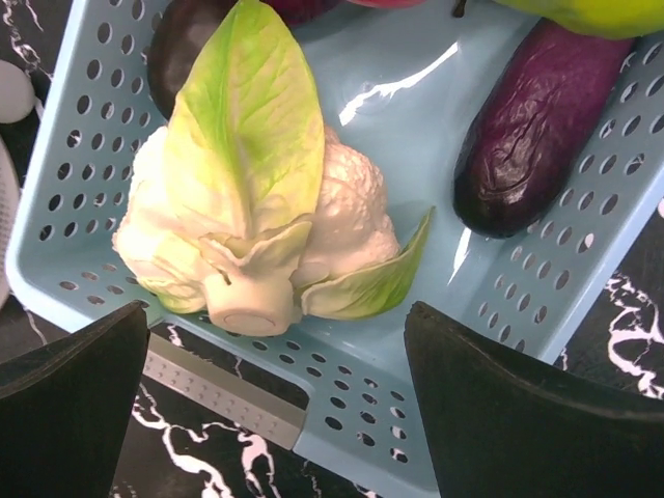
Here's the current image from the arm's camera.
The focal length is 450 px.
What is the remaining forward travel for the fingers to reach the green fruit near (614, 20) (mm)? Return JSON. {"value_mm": 72}
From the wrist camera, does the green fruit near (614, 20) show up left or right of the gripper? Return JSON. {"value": "right"}
